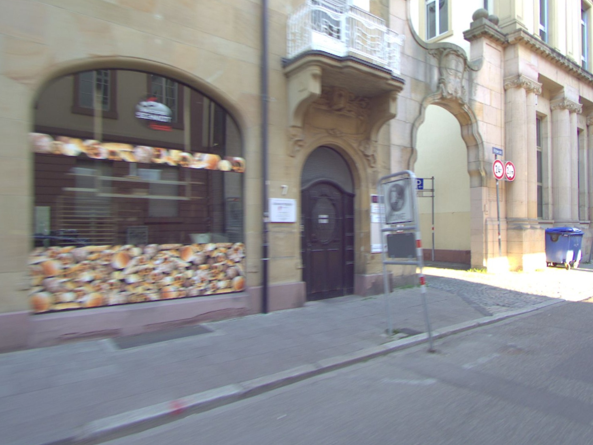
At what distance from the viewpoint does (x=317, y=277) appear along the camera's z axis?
7.92 meters

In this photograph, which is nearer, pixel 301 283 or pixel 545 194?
pixel 301 283

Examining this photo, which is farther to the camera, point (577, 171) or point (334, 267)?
point (577, 171)

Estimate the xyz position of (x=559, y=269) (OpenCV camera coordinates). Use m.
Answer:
(8.30, 1.43, 12.41)

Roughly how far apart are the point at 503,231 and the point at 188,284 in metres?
10.1

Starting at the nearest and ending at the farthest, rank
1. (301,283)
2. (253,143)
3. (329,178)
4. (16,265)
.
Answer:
(16,265)
(253,143)
(301,283)
(329,178)

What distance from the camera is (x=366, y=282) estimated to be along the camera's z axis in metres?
8.27

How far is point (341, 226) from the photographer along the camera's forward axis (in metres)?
8.34

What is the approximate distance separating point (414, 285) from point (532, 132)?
7.35 meters

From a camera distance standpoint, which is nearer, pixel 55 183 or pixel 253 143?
pixel 253 143

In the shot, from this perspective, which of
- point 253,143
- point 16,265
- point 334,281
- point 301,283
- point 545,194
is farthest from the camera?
point 545,194

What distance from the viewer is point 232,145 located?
7.34 meters

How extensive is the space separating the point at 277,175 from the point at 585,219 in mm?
15323

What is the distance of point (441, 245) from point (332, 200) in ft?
26.0

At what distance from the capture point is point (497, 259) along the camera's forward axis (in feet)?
39.5

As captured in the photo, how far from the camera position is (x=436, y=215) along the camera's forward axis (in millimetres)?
14742

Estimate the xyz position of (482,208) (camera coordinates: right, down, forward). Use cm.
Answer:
(562, -39, 1195)

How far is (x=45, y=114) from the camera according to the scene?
8421 mm

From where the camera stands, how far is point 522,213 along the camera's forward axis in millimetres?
12339

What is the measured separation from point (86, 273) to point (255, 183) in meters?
2.81

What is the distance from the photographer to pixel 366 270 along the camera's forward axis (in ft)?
27.5

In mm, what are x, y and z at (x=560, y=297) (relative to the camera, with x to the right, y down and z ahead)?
(5669, 1541, 8422)

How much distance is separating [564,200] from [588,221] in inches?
127
